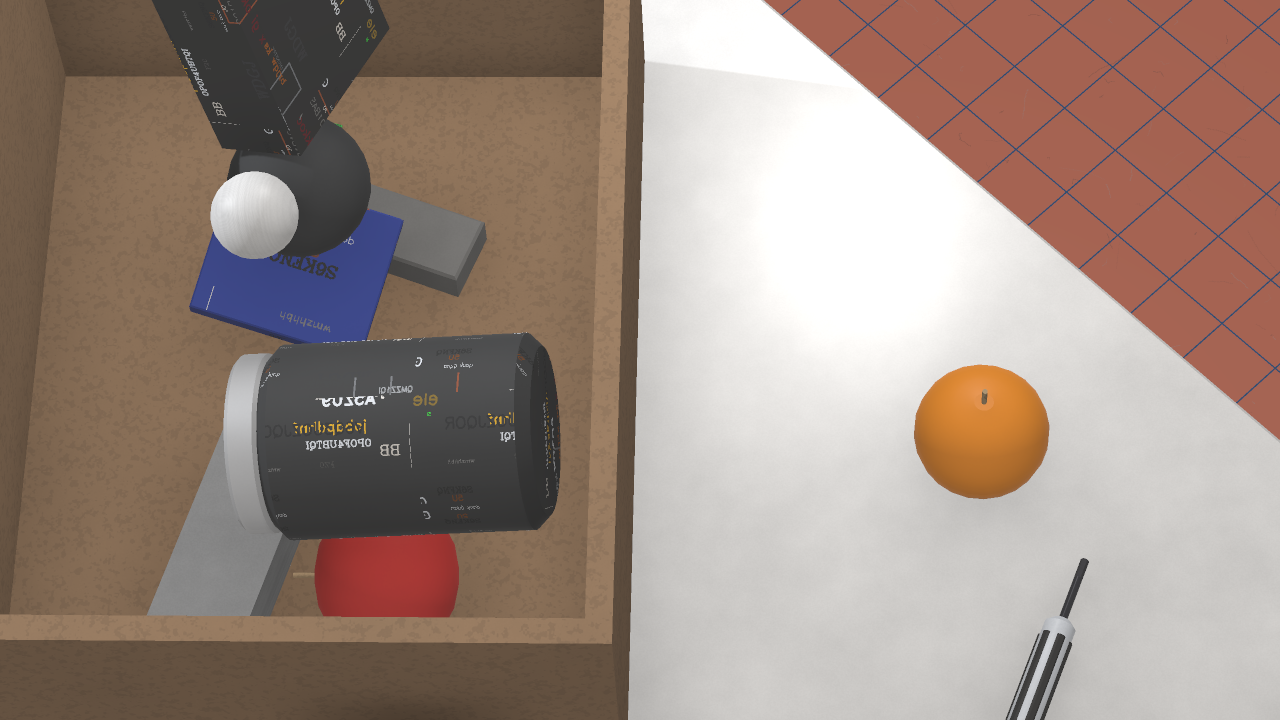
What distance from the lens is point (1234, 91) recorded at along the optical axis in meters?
2.83

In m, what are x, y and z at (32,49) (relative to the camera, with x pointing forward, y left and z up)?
(2.005, 0.290, 0.148)

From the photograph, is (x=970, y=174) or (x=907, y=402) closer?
(x=907, y=402)

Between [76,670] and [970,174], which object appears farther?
[970,174]

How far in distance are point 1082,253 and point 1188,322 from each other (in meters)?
0.09

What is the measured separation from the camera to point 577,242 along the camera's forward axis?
2.04m

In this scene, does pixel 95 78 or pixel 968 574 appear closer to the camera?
pixel 968 574

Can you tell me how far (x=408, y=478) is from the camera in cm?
182.7

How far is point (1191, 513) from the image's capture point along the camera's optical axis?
1963mm

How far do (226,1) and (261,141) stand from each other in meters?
0.09

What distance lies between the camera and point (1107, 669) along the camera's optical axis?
192.5cm

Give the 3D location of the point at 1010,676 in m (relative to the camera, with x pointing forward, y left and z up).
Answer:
(1.925, -0.169, -0.145)

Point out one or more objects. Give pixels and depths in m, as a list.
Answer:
- block (431, 241): 2.022 m
- jar (394, 437): 1.824 m

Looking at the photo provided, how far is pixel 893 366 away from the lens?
2005mm

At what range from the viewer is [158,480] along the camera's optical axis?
78.13 inches

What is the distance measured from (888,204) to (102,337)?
0.39 meters

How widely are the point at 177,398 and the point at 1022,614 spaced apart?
16.31 inches

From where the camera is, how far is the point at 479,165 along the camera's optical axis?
2064 millimetres
